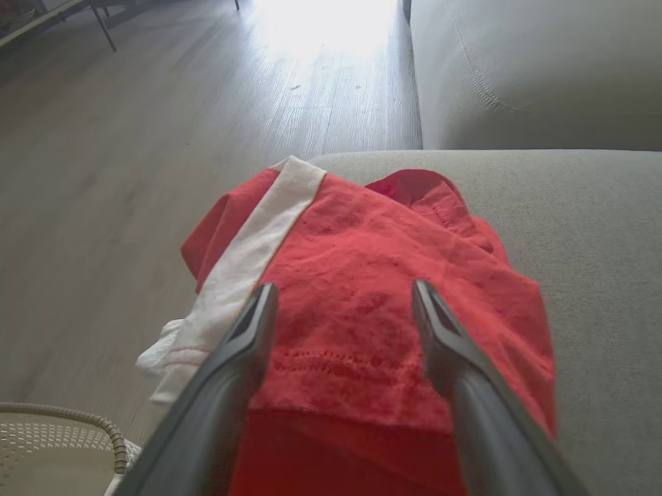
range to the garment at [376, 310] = 11.4 cm.
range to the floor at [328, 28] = 147.2 cm.
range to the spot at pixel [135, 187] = 89.7 cm.
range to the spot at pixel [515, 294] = 13.0 cm.
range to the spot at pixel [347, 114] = 103.4 cm.
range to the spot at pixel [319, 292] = 12.2 cm.
